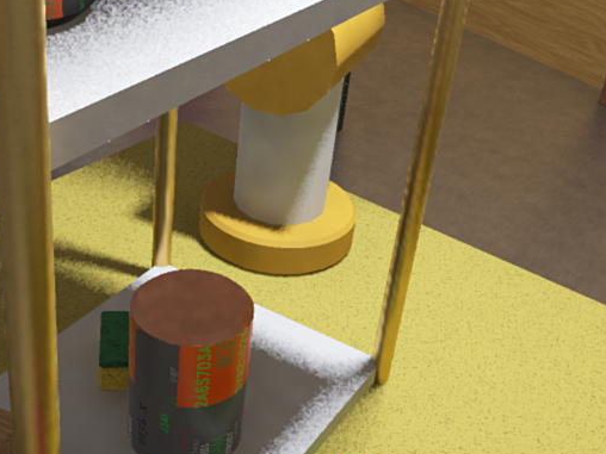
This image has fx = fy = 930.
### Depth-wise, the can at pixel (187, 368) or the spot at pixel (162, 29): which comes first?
the spot at pixel (162, 29)

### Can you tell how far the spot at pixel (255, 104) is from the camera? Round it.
~74 cm

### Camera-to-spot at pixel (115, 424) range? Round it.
~62 cm

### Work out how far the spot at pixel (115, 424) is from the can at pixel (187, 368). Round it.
~11 cm

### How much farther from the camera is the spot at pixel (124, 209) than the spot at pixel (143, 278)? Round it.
~12 cm

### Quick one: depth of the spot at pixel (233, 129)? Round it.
~256 cm

